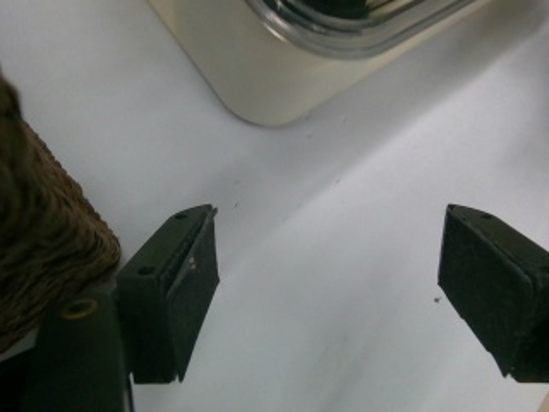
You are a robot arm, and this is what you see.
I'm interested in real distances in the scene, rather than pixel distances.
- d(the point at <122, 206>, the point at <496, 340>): 13.6 centimetres
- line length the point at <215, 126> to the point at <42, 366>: 13.3 centimetres
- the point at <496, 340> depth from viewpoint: 7.4 centimetres
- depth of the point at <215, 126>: 17.3 centimetres
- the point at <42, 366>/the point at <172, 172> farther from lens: the point at <172, 172>
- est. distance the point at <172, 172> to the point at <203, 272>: 8.4 centimetres
